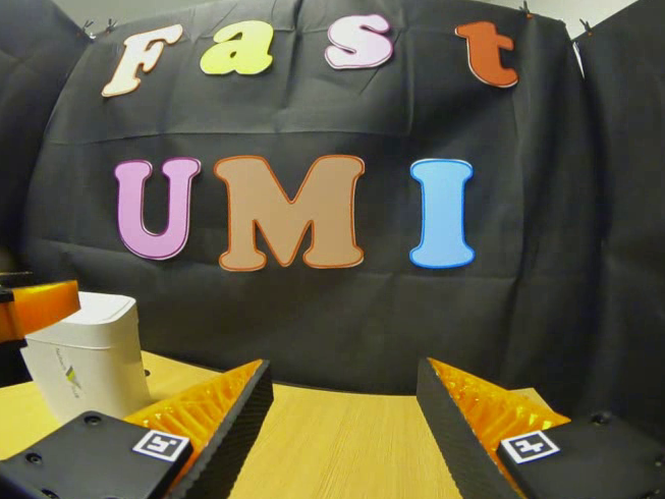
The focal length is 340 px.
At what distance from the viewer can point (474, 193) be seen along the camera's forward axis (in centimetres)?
71.6

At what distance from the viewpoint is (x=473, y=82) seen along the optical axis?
71.7cm

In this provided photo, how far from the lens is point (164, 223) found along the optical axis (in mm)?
778

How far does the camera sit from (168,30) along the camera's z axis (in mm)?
786

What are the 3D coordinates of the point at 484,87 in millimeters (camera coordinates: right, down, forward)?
(393, -480, 716)

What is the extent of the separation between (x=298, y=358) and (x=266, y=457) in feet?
1.102

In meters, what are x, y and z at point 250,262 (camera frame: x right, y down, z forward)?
(-0.188, 0.032, 0.753)

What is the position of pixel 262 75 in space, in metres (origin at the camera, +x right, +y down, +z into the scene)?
(-0.192, -0.527, 0.777)

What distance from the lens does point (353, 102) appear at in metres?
0.738

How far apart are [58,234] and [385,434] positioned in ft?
3.427

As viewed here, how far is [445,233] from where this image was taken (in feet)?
2.362

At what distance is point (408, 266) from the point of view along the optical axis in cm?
72.7

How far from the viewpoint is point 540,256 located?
0.692 m

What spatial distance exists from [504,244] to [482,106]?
39.9cm

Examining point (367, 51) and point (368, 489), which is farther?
point (367, 51)

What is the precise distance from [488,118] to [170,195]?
831 millimetres

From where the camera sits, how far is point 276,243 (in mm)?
746

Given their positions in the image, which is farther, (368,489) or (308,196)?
(308,196)

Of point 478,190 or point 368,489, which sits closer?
point 368,489

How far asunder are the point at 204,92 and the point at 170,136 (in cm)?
17.0

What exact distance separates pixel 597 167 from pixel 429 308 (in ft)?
2.121
